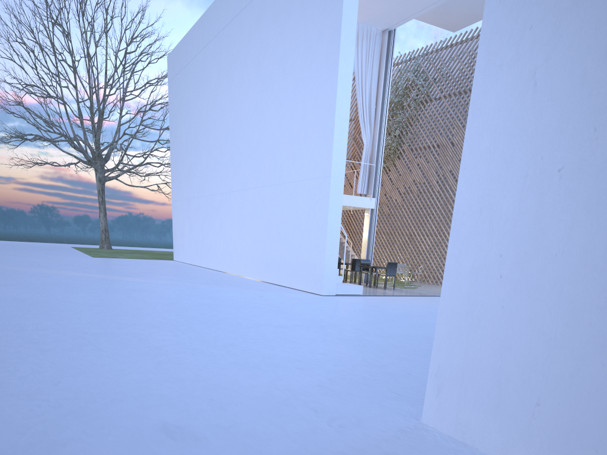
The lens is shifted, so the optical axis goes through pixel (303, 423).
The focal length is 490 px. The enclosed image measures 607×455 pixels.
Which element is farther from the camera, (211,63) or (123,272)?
(211,63)

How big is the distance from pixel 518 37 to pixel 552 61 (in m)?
0.15

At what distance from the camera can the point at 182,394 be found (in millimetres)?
2063

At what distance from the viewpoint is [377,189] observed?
26.9ft

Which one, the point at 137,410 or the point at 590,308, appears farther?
the point at 137,410

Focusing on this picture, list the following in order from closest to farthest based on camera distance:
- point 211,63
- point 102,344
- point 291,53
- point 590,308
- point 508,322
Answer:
point 590,308 → point 508,322 → point 102,344 → point 291,53 → point 211,63

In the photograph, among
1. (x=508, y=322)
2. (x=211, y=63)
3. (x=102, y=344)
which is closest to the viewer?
(x=508, y=322)

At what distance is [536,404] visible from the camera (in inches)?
57.2

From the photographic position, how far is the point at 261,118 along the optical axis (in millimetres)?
7202

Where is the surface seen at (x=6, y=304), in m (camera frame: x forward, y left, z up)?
(4.09, 2.49, 1.00)

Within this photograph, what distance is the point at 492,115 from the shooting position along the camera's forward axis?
1.47m

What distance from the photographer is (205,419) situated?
1793mm

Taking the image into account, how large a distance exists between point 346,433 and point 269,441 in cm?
29

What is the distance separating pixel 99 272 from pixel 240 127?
3.28 meters

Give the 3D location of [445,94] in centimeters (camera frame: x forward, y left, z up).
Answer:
(877, -255, 592)

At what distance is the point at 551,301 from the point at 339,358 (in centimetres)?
160

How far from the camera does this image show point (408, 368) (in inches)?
109

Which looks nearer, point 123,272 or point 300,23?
point 300,23

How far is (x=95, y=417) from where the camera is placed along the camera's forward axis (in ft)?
5.72

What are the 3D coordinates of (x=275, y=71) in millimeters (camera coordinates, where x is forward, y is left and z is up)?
(6659, 376, 4802)

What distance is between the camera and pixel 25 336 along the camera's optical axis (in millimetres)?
2944

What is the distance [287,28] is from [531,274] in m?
6.78

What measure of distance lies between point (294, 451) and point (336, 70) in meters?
5.61
